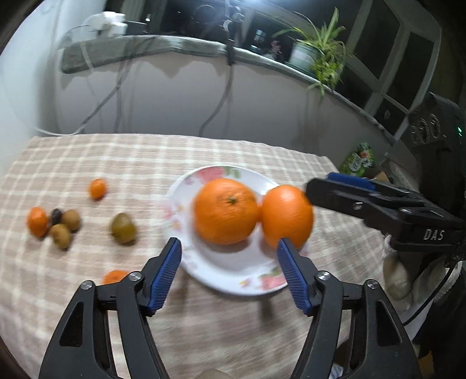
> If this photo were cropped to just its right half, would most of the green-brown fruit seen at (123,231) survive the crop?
no
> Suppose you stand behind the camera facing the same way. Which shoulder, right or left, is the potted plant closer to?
right
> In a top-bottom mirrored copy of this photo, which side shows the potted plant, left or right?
right
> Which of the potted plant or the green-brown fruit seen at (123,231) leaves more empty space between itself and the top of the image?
the green-brown fruit
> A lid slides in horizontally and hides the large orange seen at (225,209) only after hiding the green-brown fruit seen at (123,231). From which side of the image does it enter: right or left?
left
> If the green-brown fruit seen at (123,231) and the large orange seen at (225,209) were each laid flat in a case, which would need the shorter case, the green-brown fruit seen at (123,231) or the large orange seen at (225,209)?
the green-brown fruit
